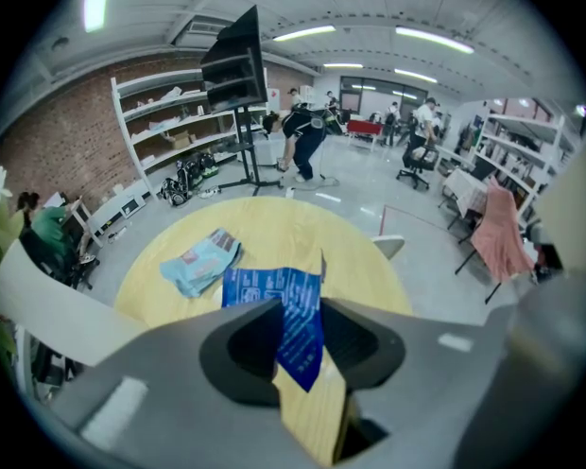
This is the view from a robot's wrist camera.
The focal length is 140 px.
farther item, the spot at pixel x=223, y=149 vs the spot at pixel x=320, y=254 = spot at pixel x=223, y=149
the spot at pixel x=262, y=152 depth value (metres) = 2.2
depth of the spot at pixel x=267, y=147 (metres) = 2.1
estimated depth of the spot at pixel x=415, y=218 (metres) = 1.4
